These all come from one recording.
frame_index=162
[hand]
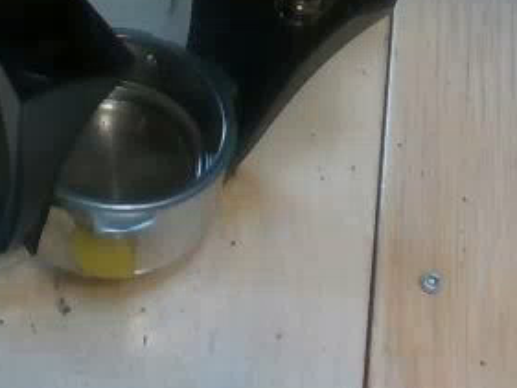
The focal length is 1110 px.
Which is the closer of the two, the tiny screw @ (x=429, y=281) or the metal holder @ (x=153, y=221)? The metal holder
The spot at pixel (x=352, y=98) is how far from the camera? 336 mm
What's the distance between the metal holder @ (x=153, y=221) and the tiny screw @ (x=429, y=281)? 85 mm
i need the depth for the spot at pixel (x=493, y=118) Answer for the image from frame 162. 339 mm
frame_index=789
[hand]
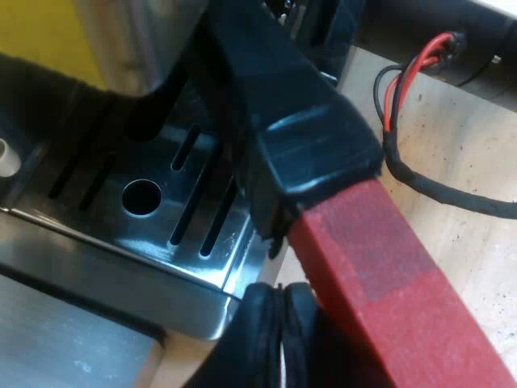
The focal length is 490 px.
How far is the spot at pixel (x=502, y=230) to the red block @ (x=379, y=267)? 272 mm
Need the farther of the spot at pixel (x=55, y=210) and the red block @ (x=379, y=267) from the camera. The spot at pixel (x=55, y=210)
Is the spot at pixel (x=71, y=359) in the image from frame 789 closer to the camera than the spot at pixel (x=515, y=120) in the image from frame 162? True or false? True
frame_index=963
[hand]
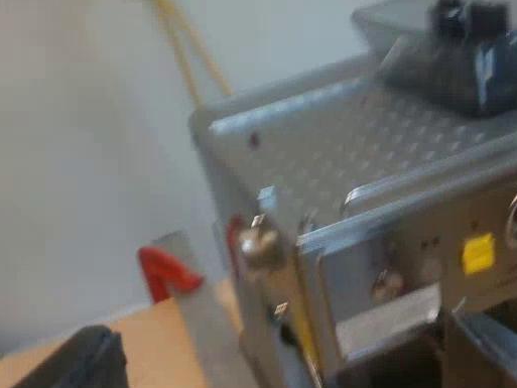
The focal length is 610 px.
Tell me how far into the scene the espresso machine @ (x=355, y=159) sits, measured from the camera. 393 mm
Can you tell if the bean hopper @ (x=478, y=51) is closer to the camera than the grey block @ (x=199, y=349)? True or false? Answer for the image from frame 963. True
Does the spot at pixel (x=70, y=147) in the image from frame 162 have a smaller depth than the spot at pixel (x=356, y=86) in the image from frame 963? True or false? True
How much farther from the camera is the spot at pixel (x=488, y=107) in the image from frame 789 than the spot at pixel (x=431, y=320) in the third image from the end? 56 mm
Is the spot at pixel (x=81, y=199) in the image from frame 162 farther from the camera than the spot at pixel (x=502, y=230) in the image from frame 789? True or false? False
